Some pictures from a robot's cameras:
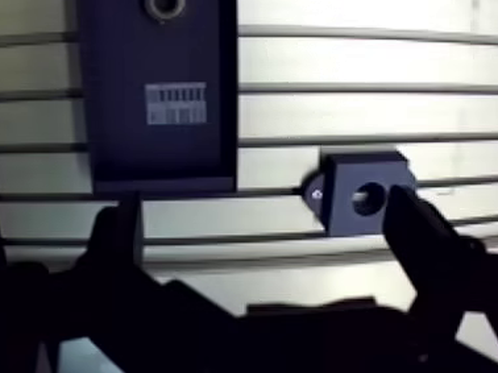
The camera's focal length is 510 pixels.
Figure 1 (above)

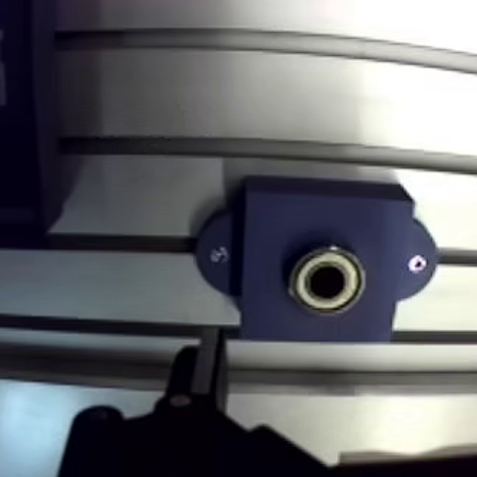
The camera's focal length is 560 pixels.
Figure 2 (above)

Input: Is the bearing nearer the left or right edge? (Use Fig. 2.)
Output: right
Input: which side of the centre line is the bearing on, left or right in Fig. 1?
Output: left
